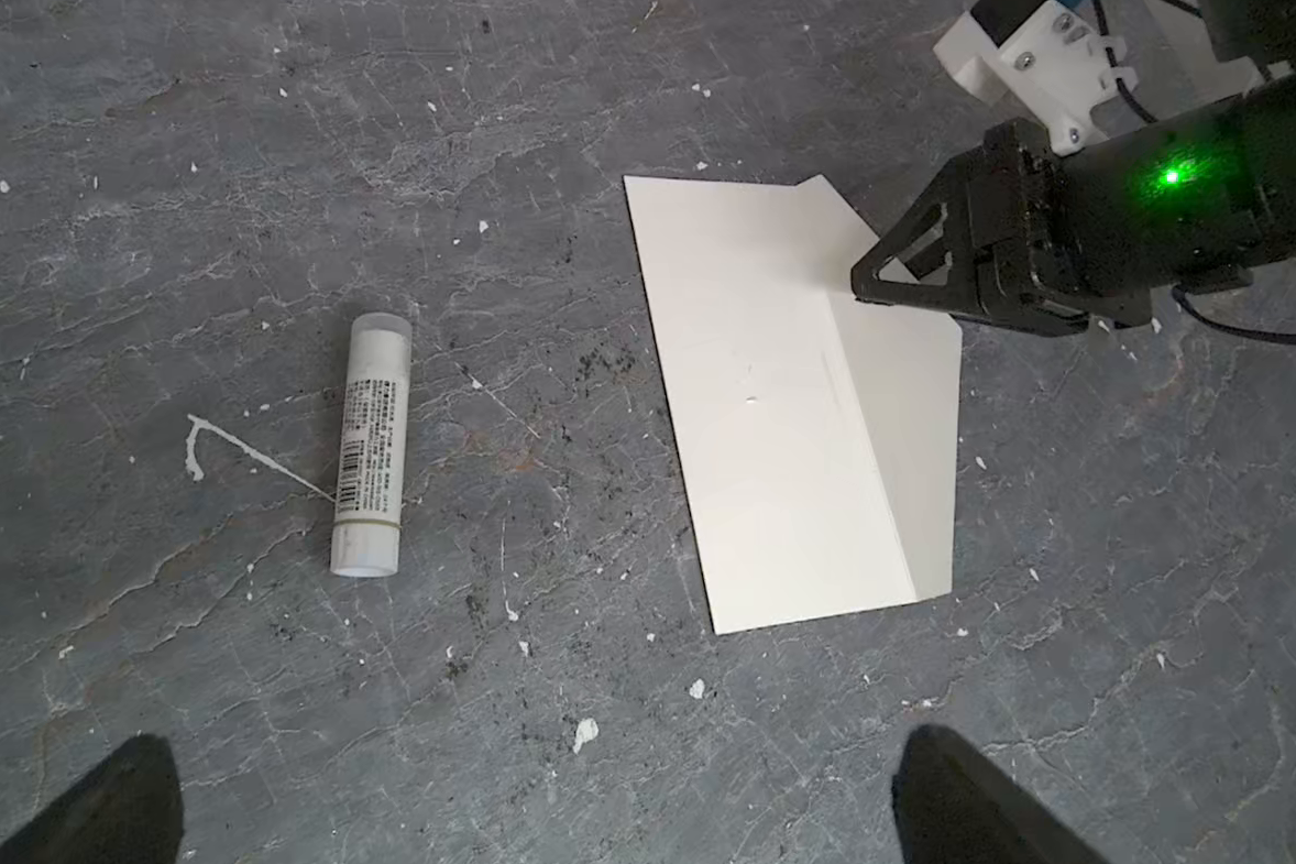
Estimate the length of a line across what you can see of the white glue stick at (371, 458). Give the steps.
True size ≈ 9.9 cm
Edges: (363, 577), (382, 312)
Size in pixels = √((382 − 363)² + (577 − 312)²) = 266 px
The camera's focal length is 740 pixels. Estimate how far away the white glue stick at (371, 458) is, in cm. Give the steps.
Depth = focal length × true size / size in pixels = 740 × 9.9 / 266 = 27.5 cm
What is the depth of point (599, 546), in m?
0.320
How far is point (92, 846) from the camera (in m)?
0.077
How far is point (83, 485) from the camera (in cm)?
27.5
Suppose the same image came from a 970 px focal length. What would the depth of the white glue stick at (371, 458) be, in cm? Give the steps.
Depth = focal length × true size / size in pixels = 970 × 9.9 / 266 = 36.1 cm
